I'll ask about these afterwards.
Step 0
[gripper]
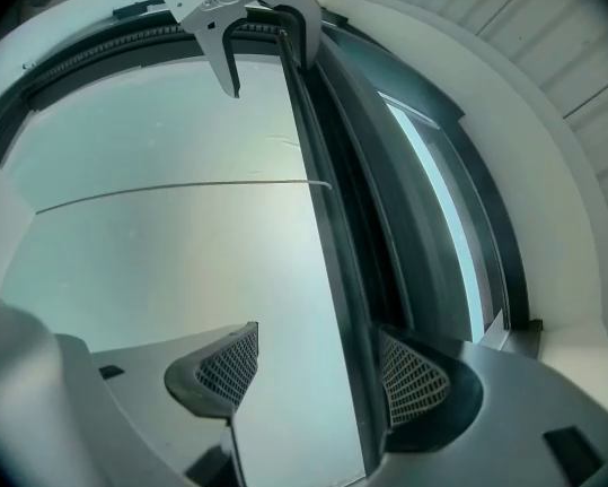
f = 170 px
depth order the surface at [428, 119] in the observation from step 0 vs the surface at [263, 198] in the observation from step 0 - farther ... The surface at [428, 119] in the observation from step 0
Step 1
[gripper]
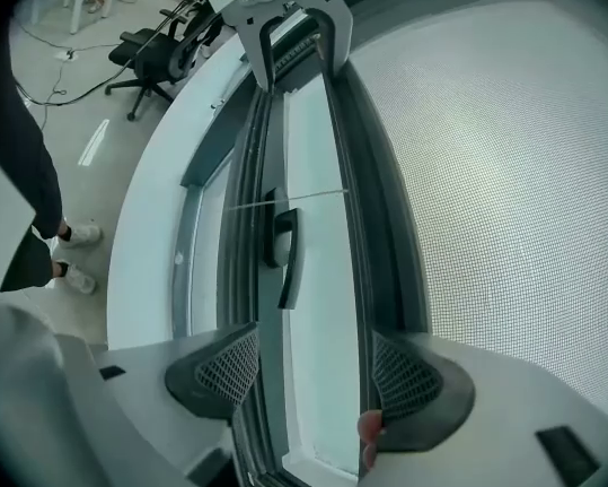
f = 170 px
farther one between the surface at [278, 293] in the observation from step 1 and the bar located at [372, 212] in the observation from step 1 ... The surface at [278, 293] in the observation from step 1
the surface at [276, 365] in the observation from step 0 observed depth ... 14cm
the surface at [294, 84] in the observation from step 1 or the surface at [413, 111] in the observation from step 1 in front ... The surface at [413, 111] in the observation from step 1
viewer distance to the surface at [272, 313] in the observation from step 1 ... 22cm
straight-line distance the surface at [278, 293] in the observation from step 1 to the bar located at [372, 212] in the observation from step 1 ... 17cm
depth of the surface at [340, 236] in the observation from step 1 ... 21cm
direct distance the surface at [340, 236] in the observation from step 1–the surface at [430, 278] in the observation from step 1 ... 11cm
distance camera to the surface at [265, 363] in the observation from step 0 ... 14cm
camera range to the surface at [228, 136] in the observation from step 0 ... 19cm
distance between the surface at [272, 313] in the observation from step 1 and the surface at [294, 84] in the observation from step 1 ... 50cm
